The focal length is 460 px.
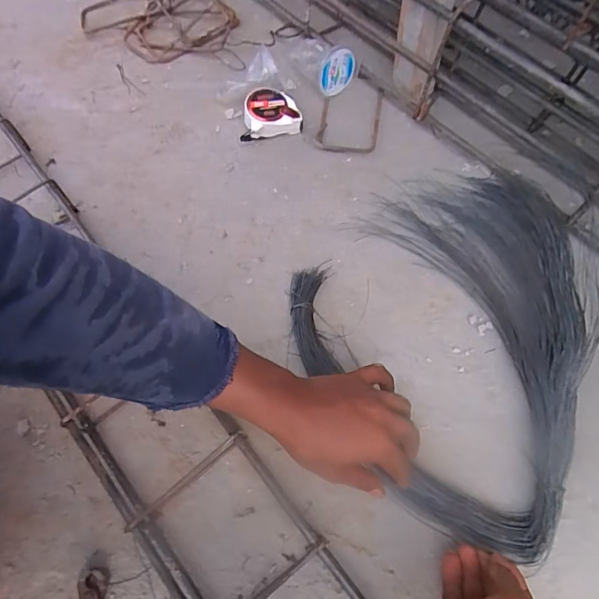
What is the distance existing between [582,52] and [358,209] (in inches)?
11.08

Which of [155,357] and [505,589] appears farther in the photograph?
[505,589]

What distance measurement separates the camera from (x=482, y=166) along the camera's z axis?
2.195ft

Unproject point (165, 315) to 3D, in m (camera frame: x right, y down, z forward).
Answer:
(-0.100, 0.013, 0.331)

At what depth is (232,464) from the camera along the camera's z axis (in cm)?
49.1

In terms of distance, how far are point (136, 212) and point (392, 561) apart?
53.4cm

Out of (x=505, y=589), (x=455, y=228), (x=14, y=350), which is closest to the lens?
(x=14, y=350)

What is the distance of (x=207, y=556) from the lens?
1.489ft

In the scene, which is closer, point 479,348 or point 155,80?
point 479,348

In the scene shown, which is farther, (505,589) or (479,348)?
(479,348)

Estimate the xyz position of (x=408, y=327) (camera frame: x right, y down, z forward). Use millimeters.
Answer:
(132, 36, 570)

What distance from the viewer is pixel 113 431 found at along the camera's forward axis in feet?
1.65

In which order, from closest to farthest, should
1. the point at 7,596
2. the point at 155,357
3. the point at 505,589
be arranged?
the point at 155,357, the point at 505,589, the point at 7,596

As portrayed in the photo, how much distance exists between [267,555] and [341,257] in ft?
1.20

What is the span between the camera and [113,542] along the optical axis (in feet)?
1.49

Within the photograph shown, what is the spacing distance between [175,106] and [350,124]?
0.26 meters

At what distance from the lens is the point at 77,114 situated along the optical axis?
70.7cm

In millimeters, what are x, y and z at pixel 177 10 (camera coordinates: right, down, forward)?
(-204, -472, 784)

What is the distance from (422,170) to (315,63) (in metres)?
0.23

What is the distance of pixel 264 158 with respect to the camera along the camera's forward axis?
675mm

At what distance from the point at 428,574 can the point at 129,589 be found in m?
0.31

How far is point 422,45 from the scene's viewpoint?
64.4cm

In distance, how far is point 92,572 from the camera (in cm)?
43.1
